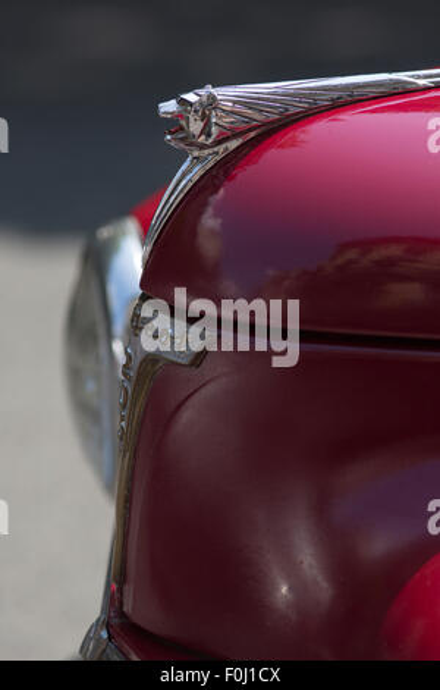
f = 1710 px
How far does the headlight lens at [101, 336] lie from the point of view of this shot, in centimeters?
126.0 cm.
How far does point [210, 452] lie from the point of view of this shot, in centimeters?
83.1 cm.
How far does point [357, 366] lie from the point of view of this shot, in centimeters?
79.9 cm.
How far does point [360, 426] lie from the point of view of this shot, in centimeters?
80.4 cm.
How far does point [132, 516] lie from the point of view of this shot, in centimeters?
87.6 cm.
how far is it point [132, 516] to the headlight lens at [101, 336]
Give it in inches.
15.7 in.
